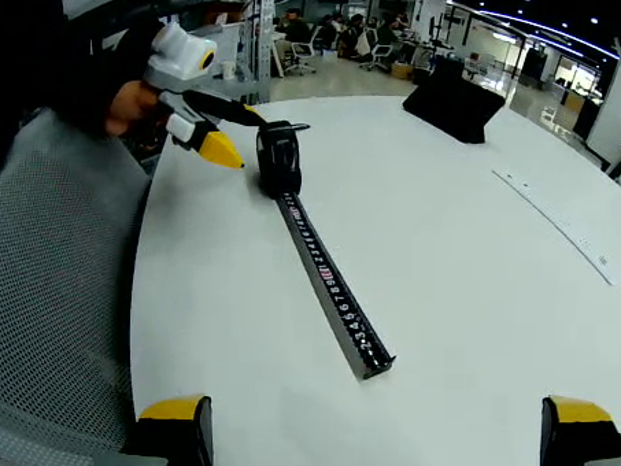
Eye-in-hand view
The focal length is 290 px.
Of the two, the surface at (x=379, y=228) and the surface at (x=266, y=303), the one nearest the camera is the surface at (x=266, y=303).
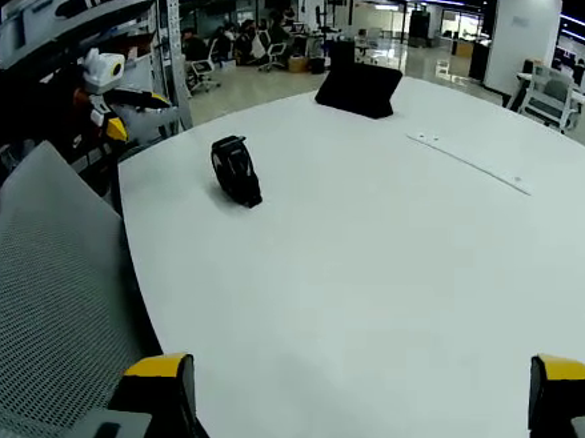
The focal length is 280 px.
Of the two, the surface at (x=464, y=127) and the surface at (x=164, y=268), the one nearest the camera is the surface at (x=164, y=268).
